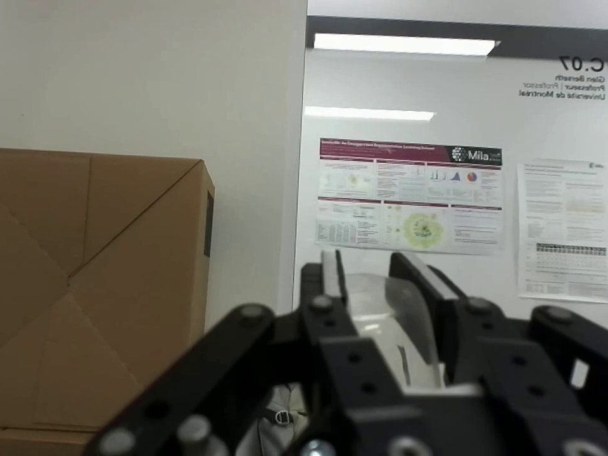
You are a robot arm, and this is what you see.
**Question:** Which one's further back, pixel (546,197) or pixel (261,99)?
A: pixel (546,197)
B: pixel (261,99)
**Answer:** A

**Question:** camera to pixel (85,292) distance pls
A: 1.03 meters
B: 0.58 meters
**Answer:** A

**Question:** What is the Euclidean distance between pixel (85,292) and pixel (546,197)?
A: 1.60 meters
B: 0.75 meters
C: 0.35 meters
D: 3.42 meters
**Answer:** A

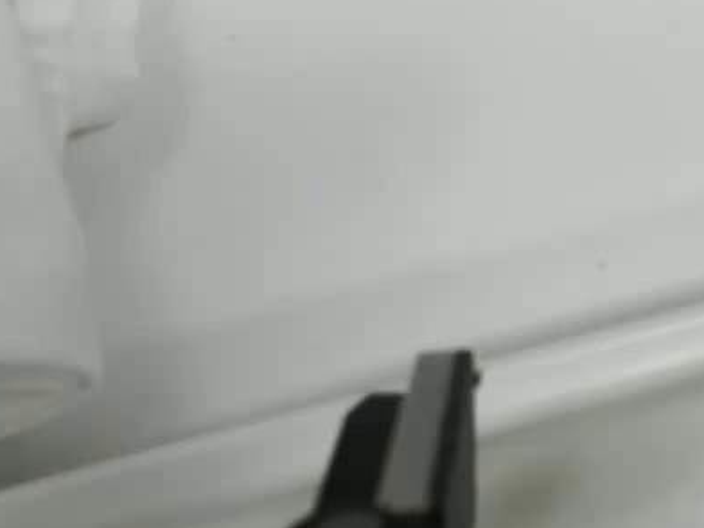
**Question:** camera to pixel (686,390) distance pls
A: 0.46 meters
B: 0.14 meters
C: 0.07 meters
D: 0.25 meters
**Answer:** D

**Question:** What is the Euclidean distance between pixel (686,390) and pixel (49,309)?
A: 0.12 meters
B: 0.06 meters
**Answer:** A

